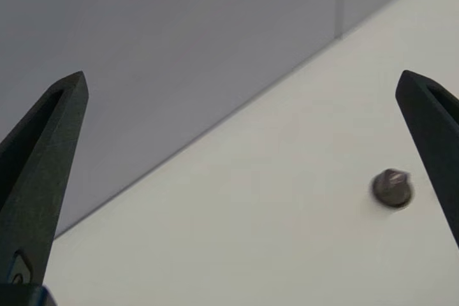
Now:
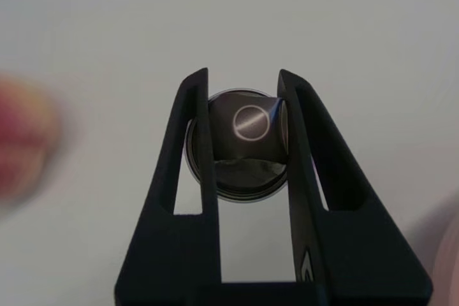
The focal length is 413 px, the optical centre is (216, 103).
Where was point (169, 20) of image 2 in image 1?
[184, 271]
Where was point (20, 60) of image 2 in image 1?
out of view
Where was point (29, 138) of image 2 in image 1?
out of view
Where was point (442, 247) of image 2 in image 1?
out of view
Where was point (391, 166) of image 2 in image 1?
out of view
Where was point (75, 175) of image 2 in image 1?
out of view
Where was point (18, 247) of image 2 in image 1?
out of view
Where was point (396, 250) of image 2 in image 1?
on the gripper
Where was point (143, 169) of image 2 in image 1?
out of view
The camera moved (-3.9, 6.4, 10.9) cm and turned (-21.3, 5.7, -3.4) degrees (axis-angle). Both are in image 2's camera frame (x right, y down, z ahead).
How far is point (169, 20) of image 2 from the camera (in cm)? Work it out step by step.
Same point in image 1: (184, 271)
Lens distortion: small
With the camera's turn undone = (184, 271) rotated by (21.3, -5.7, 3.4) degrees = (141, 107)
Shift in y = 107 - 20 = 87 px
Pixels from centre = 107 - 103 = 4 px
Depth = (focal length × move down - pixels from centre × move ahead) / shift = (413 × 6.4 - 4 × 10.9) / 87 = (2643.2 - 43.6) / 87 = 2599.6 / 87 = 29.9 cm
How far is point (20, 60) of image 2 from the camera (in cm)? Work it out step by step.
Same point in image 1: out of view, so can't triangulate
Depth by eye ≈ 29.9 cm
